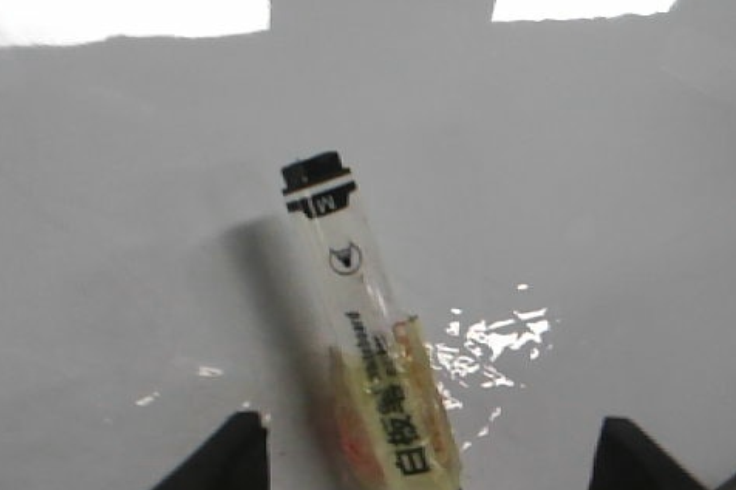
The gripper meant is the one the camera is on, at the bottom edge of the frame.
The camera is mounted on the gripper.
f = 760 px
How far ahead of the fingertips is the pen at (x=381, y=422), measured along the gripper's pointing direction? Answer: ~1.5 in
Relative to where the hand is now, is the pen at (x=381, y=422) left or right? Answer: Left
